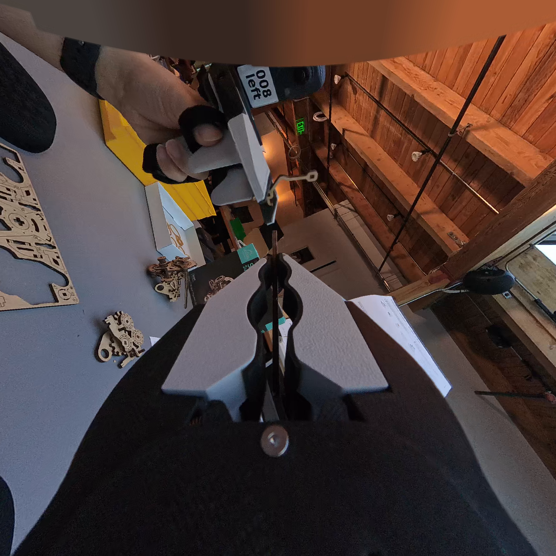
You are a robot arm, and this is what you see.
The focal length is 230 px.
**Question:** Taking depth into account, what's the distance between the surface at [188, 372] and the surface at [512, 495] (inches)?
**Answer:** 194.6

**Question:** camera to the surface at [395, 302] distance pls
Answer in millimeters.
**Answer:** 727

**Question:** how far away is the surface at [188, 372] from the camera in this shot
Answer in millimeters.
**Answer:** 68

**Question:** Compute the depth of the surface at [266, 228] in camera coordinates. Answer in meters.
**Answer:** 2.410

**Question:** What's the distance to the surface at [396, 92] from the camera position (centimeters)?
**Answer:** 314.0

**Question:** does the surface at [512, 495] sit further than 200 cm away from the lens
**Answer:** yes

